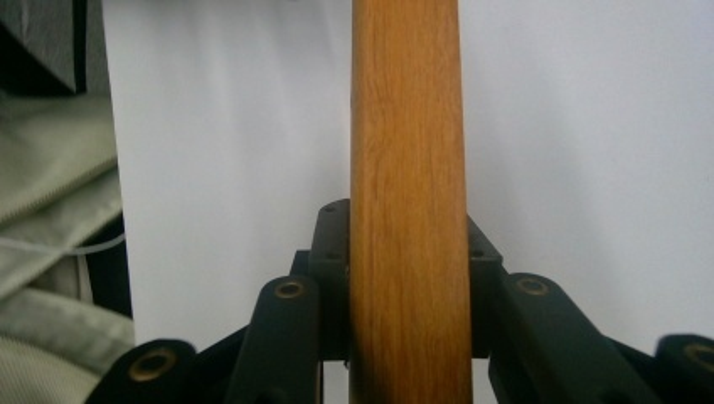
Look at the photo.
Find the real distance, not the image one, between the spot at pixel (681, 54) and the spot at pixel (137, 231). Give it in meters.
Close to 0.388 m.

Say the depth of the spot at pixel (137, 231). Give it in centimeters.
I'd say 24.9 cm.

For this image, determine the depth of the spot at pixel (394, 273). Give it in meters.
Roughly 0.071 m from the viewpoint.

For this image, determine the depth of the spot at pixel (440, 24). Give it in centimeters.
Close to 8.0 cm.

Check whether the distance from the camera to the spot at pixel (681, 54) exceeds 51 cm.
no

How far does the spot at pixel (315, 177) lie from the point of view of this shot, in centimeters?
I'd say 24.8 cm.

